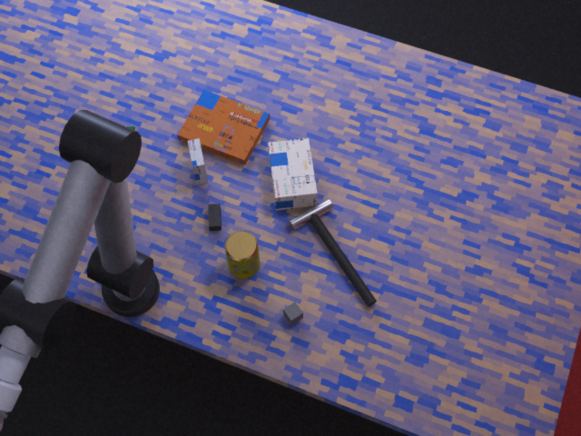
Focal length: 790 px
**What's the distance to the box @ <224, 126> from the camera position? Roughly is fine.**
about 7 ft

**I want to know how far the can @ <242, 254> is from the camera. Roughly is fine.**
about 6 ft

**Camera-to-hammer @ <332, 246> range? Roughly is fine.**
about 6 ft

